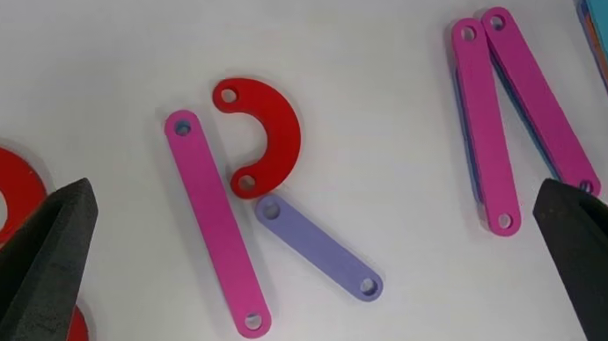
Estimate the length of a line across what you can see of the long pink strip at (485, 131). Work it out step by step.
Actual span: about 13.0 cm
Endpoints: (464, 19), (505, 235)
Span in the image = sqrt((505 - 464)^2 + (235 - 19)^2) = 220 px
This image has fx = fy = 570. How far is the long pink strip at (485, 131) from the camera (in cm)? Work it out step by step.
Depth = focal length * actual span / span in the image = 570 * 13.0 / 220 = 33.7 cm
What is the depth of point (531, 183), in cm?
34.6
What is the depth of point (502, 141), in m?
0.334
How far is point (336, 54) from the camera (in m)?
0.334
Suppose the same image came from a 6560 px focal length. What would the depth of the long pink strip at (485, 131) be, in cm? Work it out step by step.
Depth = focal length * actual span / span in the image = 6560 * 13.0 / 220 = 387.6 cm
